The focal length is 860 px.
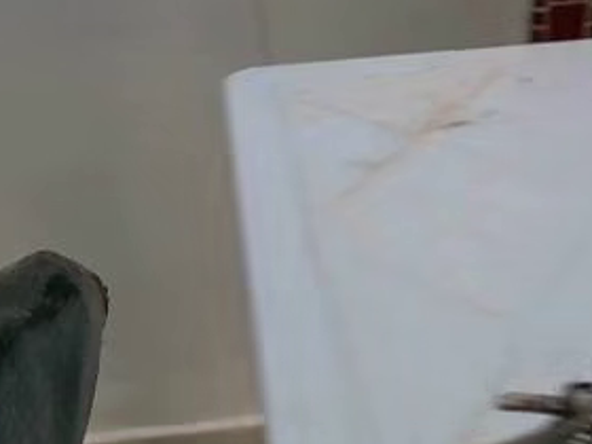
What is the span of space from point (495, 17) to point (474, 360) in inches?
28.18

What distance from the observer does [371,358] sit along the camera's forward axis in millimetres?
307

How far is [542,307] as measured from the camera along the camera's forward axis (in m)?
0.33

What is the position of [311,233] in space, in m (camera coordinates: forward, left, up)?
(0.384, -0.007, -0.005)

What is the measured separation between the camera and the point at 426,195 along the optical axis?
409 millimetres

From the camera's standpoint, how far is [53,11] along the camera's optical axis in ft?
2.94

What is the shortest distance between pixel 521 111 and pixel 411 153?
83 mm

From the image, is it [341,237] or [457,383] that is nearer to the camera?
[457,383]

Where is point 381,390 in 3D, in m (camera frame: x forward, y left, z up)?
(0.292, -0.029, -0.057)

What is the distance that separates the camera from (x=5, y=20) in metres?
0.89

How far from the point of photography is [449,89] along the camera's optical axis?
519mm

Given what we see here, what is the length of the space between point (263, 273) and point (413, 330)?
0.07 meters

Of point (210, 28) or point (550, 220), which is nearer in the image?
point (550, 220)

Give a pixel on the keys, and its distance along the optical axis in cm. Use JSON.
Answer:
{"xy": [565, 417], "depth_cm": 27.3}

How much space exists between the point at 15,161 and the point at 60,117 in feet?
0.24

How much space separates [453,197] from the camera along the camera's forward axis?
406 millimetres

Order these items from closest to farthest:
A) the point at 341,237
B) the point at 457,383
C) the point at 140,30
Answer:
1. the point at 457,383
2. the point at 341,237
3. the point at 140,30

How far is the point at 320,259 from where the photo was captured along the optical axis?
1.202 ft
